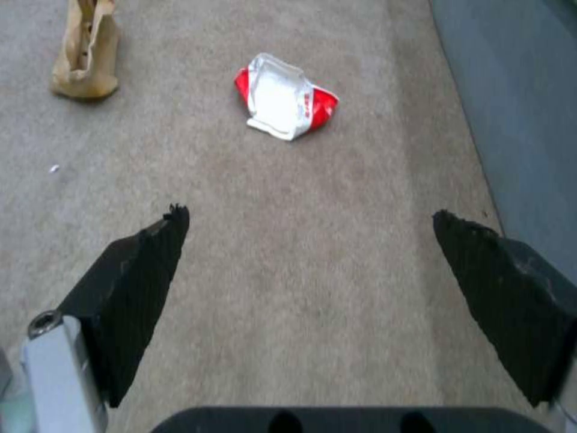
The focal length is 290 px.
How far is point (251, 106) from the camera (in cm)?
41.9
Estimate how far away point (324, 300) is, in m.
0.30
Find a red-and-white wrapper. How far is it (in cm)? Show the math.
Pixel: (287, 106)
Edges: (235, 78), (326, 122)
Span in the image = √((326 − 235)² + (122 − 78)²) = 101 px
True span ≈ 14.1 cm
Depth = focal length × true span ÷ span in the image = 290 × 14.1 ÷ 101 = 40.5 cm
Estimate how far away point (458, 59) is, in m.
0.56
